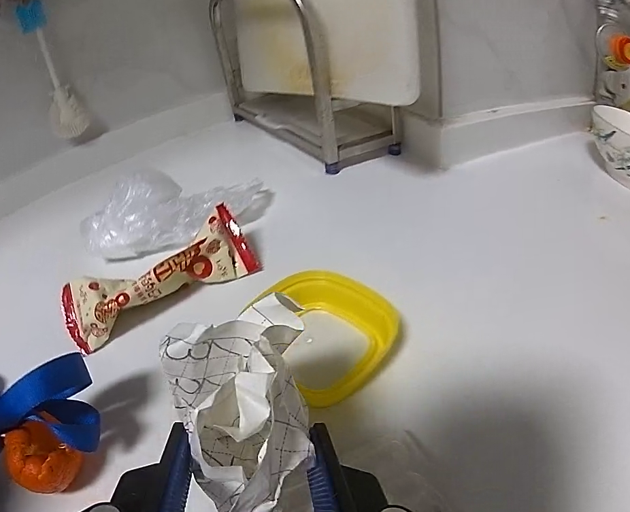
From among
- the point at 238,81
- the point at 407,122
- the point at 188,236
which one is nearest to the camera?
the point at 188,236

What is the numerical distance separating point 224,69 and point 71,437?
0.448 meters

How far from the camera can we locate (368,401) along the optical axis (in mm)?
180

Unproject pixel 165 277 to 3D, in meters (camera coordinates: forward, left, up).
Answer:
(0.228, 0.084, -0.010)

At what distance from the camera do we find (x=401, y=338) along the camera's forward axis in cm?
20.9

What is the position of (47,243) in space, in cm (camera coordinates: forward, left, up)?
(33.2, 24.4, 2.2)

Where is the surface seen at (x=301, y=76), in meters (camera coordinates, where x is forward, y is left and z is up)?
(0.344, 0.006, 0.158)

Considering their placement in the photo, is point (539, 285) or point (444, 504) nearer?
point (444, 504)

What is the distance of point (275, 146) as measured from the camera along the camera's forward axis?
42.0cm

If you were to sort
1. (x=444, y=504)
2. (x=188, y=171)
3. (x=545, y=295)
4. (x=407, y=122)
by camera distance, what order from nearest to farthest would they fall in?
(x=444, y=504)
(x=545, y=295)
(x=407, y=122)
(x=188, y=171)

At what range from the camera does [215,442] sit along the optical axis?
9.3cm

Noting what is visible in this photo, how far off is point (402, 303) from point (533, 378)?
0.083 meters

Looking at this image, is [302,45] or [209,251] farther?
[302,45]

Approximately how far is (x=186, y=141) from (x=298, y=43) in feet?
0.688

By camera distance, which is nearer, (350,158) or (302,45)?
(302,45)

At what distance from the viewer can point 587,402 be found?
0.168 meters

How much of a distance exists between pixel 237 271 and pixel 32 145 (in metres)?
0.342

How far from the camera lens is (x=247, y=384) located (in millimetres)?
97

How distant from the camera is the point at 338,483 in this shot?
0.083 m

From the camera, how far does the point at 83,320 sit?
8.32 inches

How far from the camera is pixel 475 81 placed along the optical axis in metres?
0.339

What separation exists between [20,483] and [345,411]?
153 mm

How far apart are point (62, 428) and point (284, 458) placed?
0.106 m
